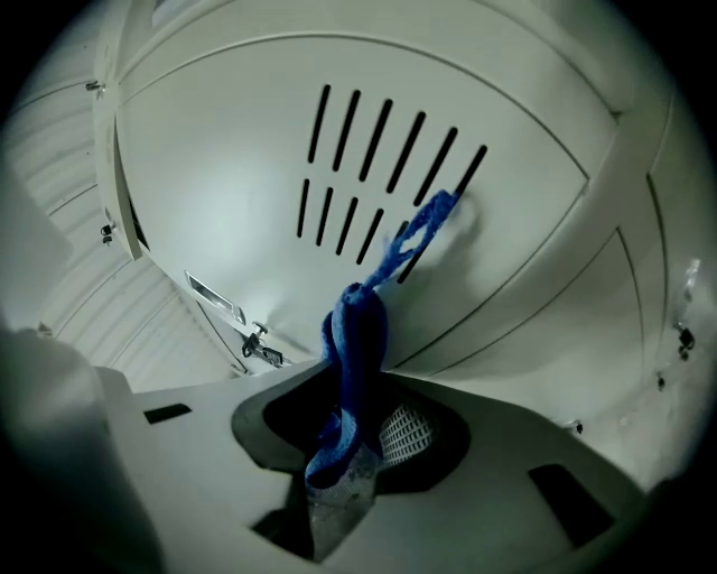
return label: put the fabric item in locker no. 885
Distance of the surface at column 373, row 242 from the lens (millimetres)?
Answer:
76 mm
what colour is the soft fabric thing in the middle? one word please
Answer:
blue
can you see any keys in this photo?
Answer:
yes, there are keys hanging from locks on the pale doors.
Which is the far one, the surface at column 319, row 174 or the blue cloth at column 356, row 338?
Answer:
the blue cloth at column 356, row 338
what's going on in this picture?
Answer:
a wrist camera looks at pale locker-style doors with locks on them, with a twisted blue piece of fabric in front of the gripper.
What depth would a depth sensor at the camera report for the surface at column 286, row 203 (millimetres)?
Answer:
73 mm
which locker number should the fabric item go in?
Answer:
locker no. 885
